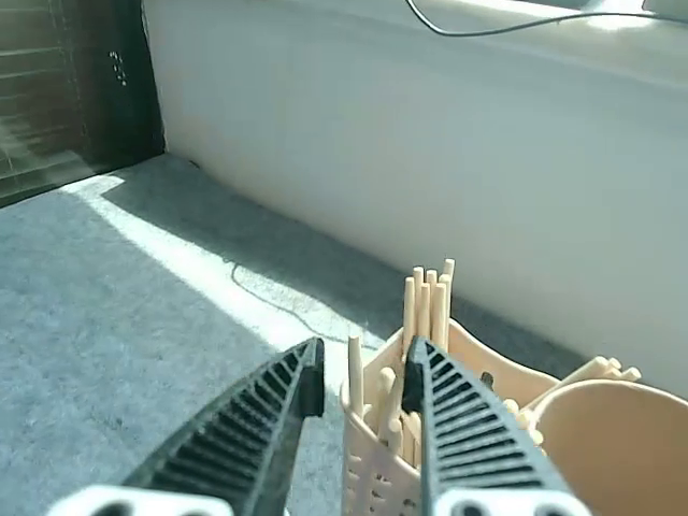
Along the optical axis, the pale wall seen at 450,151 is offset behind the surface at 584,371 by 0.240 m.
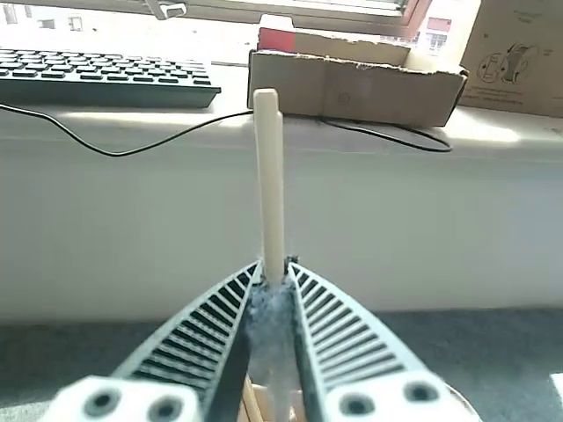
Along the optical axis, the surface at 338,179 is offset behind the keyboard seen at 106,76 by 0.073 m.
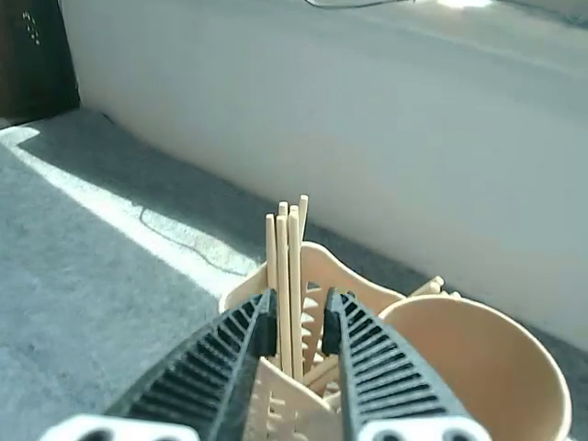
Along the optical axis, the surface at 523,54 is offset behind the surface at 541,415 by 0.130 m.
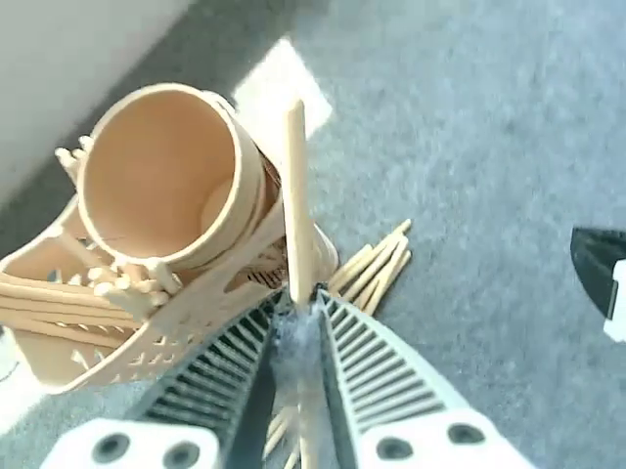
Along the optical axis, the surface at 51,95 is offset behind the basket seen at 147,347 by 0.183 m.
